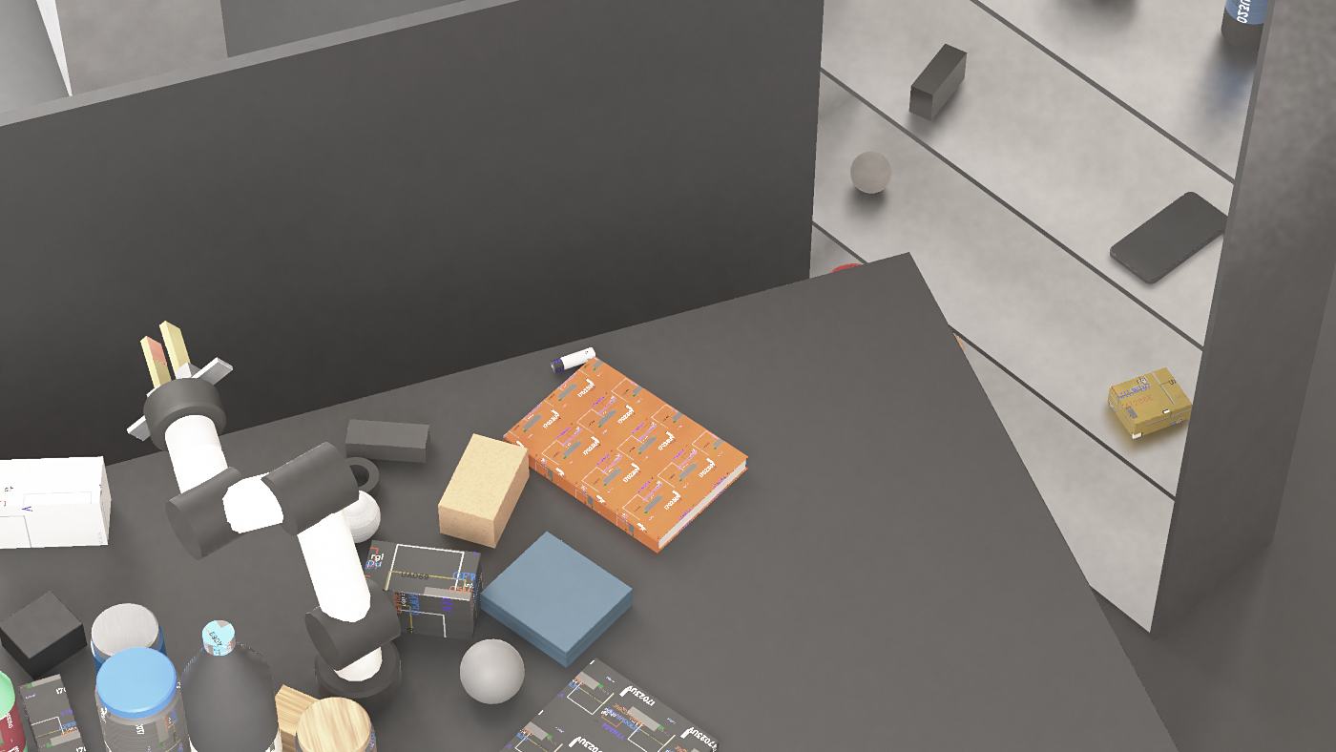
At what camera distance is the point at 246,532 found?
11.374 ft

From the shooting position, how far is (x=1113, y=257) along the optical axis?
165.89 inches

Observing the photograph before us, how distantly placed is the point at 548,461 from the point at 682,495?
0.154 meters

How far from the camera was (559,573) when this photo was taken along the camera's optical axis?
12.043 feet

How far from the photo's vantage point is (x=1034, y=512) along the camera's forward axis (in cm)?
376.2

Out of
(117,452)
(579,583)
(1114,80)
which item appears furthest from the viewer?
(117,452)

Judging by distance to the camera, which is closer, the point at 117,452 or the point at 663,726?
the point at 663,726

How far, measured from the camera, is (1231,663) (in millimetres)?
4549

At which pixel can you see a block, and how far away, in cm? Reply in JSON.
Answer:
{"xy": [387, 441], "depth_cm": 378.9}

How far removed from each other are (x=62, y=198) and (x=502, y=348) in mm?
682

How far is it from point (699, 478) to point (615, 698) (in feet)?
0.972

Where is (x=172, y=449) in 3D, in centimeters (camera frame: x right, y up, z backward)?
(-50.1, -7.4, -350.6)

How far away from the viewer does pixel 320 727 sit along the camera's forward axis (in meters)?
3.411

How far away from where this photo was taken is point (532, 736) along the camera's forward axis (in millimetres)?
3557

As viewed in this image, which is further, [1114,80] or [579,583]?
[1114,80]

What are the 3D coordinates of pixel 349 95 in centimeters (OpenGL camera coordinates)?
(-36.3, 31.9, -395.5)

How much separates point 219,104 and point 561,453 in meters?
0.560

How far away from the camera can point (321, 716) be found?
3420 millimetres
